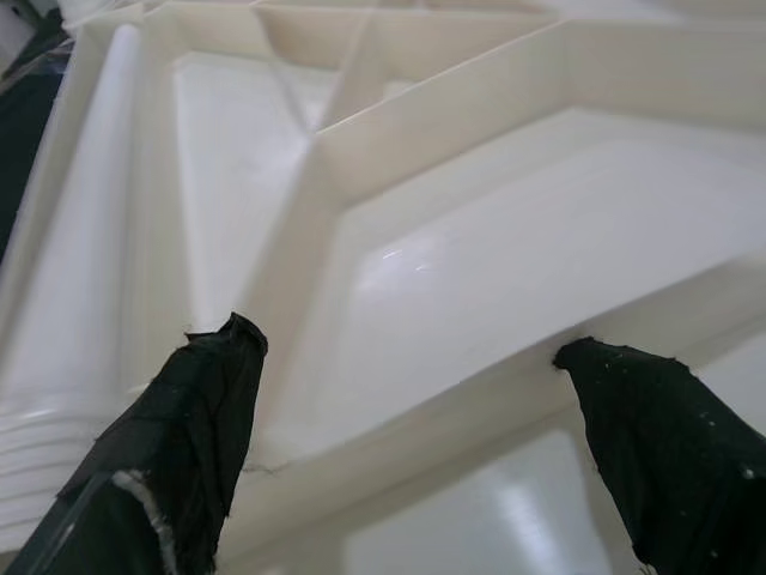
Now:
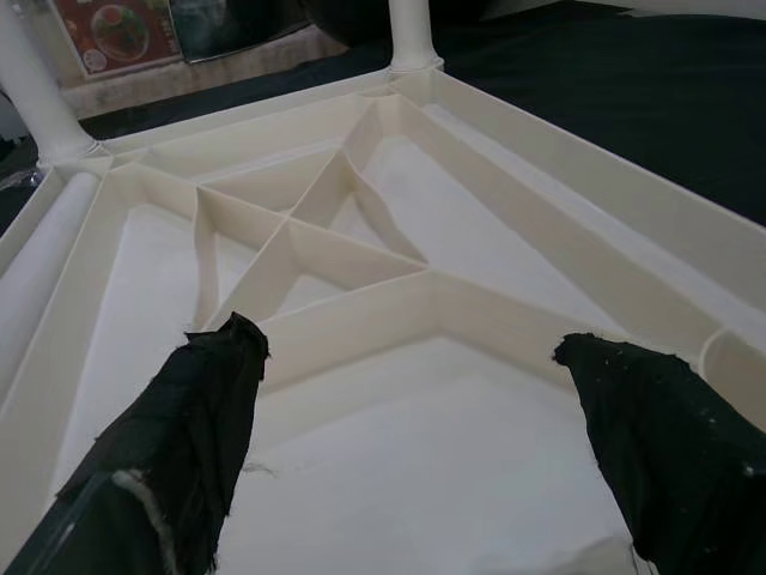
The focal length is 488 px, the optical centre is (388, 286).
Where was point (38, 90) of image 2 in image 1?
out of view
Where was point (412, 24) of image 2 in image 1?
out of view
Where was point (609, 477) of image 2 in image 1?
on the gripper
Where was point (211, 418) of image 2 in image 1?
on the gripper
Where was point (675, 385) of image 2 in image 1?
on the gripper
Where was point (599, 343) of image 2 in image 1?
on the gripper
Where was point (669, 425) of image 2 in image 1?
on the gripper
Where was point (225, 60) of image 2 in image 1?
out of view
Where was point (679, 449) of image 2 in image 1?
on the gripper
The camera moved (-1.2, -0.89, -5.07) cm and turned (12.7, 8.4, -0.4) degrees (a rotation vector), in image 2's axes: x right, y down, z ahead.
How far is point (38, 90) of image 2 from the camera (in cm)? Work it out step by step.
Match in image 1: out of view, so can't triangulate
Depth by eye: about 36.6 cm
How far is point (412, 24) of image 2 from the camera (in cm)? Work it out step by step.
Match in image 1: out of view, so can't triangulate
Depth by eye: about 41.9 cm
